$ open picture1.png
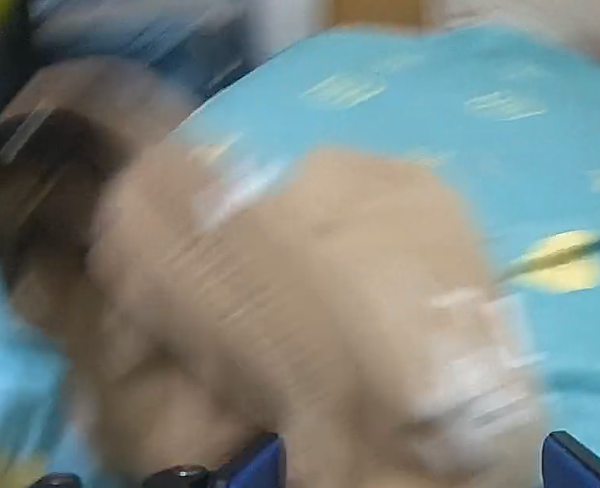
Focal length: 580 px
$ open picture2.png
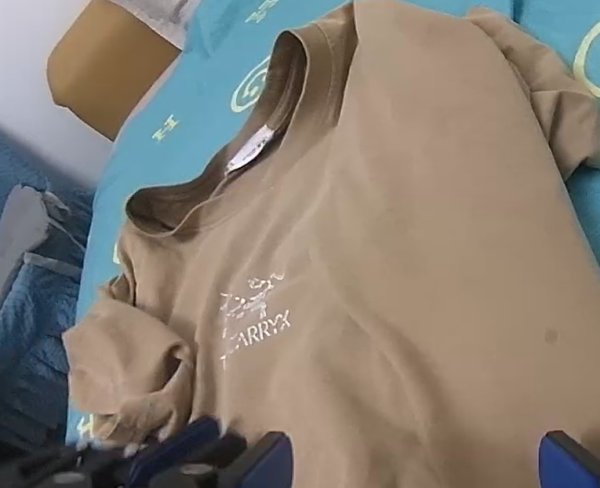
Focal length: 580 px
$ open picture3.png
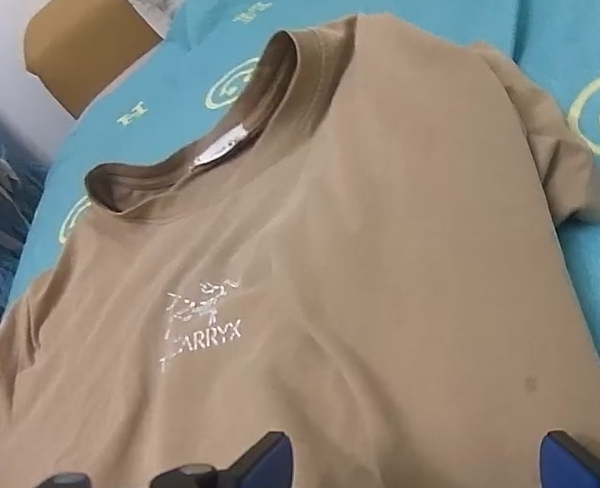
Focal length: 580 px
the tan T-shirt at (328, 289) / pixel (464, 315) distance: 6.7cm
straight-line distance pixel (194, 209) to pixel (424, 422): 26.2cm
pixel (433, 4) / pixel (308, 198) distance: 25.2cm
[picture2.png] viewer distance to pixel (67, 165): 124.4cm
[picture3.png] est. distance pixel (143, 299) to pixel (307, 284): 14.8cm
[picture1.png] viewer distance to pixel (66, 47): 103.8cm
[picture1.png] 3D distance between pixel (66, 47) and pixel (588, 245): 100.8cm
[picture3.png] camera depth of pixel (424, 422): 19.2cm
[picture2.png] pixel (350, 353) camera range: 24.9cm
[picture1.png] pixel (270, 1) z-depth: 132.9cm
